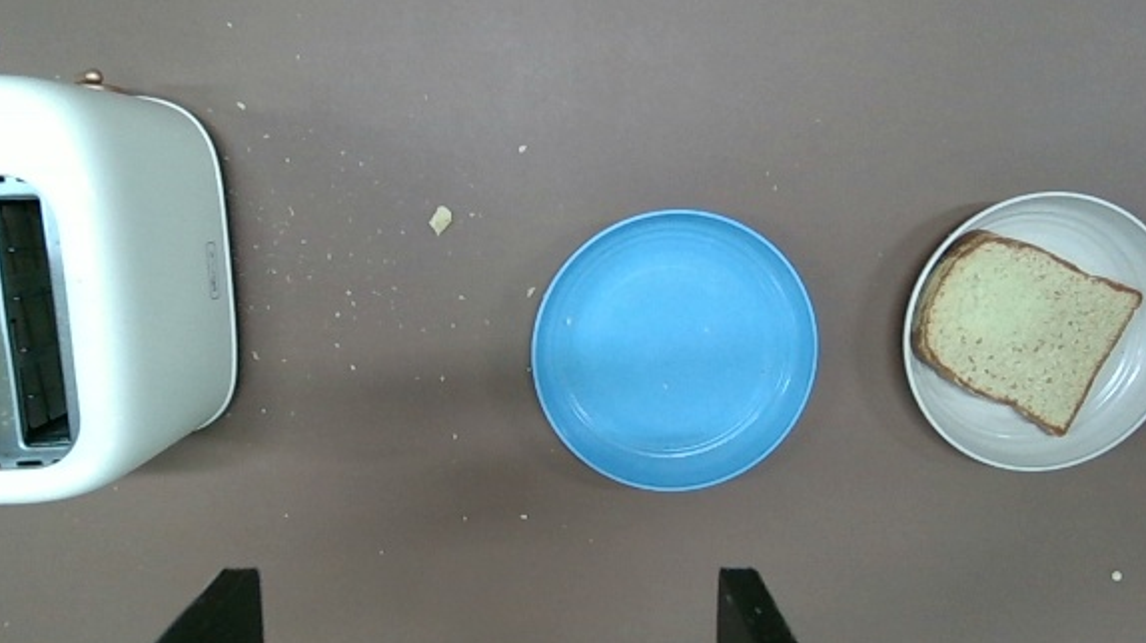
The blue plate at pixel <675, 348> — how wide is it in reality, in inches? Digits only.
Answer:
7.8
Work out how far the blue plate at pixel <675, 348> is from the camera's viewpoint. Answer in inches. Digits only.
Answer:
21.7
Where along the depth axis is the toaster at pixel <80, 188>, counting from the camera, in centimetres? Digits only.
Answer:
38.2
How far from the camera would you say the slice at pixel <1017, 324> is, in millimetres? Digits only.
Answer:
535
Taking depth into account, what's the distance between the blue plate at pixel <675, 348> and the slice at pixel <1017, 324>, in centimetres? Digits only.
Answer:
23.7
